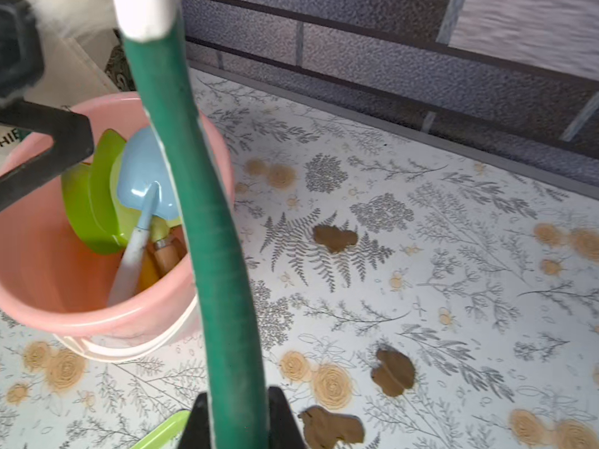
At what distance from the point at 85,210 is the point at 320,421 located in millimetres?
303

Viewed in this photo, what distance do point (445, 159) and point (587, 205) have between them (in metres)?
0.16

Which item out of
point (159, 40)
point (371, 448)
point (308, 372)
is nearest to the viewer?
point (159, 40)

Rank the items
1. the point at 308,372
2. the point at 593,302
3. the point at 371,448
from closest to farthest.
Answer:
the point at 371,448 < the point at 308,372 < the point at 593,302

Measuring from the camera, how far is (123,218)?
0.36 metres

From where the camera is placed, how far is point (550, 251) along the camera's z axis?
483 mm

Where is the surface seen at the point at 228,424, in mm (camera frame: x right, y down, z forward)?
(-14, 35, 73)

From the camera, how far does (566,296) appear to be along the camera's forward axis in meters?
0.46

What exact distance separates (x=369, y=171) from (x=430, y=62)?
0.490 ft

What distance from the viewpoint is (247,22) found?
0.55 metres

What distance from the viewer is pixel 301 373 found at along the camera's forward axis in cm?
41.0

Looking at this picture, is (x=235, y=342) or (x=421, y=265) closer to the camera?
(x=235, y=342)

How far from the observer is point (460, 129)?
56.8 centimetres

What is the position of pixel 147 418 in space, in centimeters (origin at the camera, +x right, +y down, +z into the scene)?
(-15.9, 18.7, 38.0)

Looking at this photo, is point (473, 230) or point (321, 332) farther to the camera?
point (473, 230)

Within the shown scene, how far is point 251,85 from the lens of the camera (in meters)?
0.60

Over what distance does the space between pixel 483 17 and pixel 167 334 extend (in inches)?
18.00

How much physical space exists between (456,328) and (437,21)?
12.88 inches

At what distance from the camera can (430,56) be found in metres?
0.50

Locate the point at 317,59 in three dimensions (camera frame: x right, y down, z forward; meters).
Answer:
(0.025, -0.231, 0.560)

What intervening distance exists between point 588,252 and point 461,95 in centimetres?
22.1

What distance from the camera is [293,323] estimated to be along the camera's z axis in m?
0.43

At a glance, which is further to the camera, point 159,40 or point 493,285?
point 493,285
